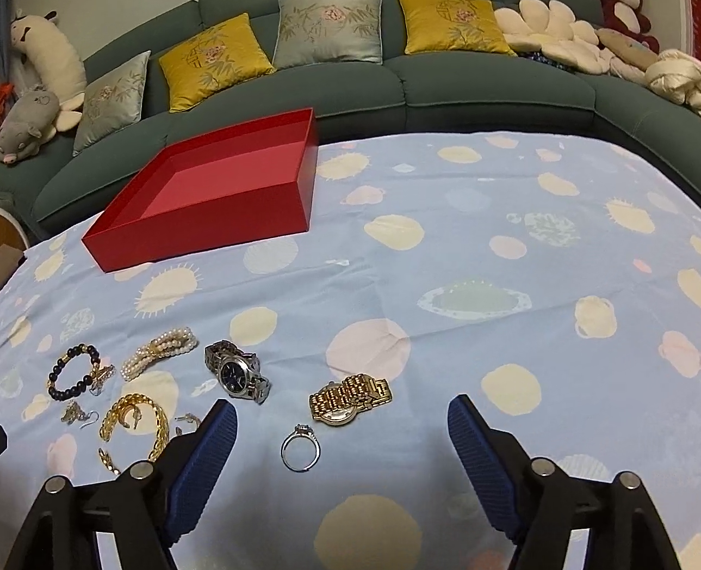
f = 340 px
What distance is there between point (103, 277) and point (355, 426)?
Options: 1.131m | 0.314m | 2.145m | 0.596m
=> 0.314m
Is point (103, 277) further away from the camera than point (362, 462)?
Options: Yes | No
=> Yes
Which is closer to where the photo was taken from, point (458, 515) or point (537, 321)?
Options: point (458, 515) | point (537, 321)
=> point (458, 515)
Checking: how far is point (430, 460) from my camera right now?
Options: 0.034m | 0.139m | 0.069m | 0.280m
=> 0.139m
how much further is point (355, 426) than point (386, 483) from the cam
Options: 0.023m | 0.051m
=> 0.023m
